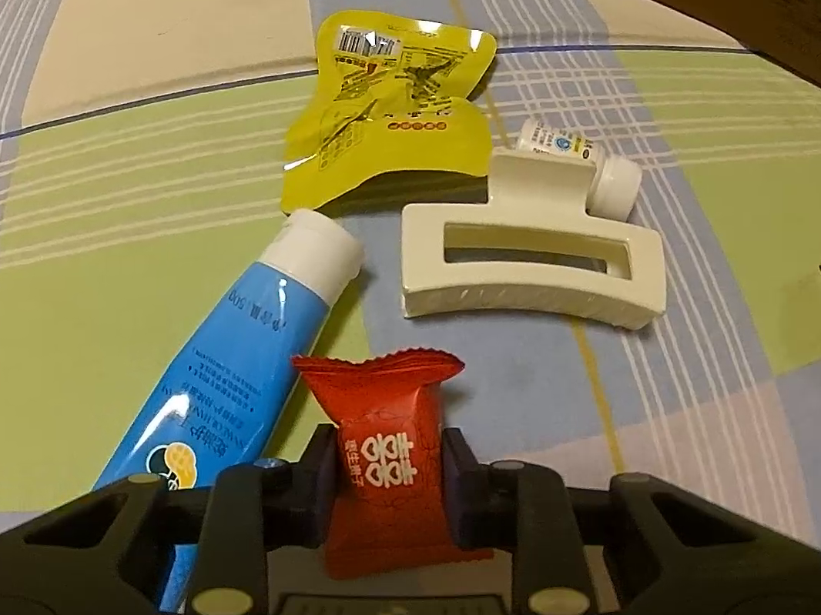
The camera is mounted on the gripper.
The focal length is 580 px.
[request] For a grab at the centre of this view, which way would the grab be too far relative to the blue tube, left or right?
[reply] Right.
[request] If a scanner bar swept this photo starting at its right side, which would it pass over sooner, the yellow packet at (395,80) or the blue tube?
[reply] The yellow packet.
